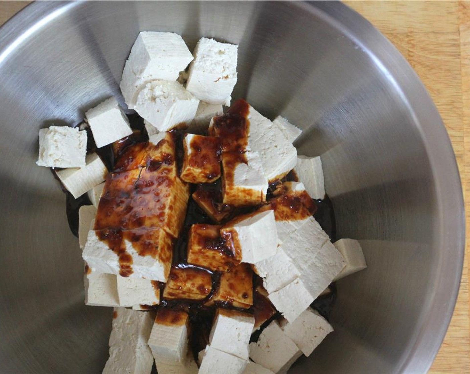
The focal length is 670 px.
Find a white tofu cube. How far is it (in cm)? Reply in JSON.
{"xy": [139, 262], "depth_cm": 30.1}
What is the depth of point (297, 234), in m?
0.319
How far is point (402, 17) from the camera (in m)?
0.343
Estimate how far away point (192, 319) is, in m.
0.328
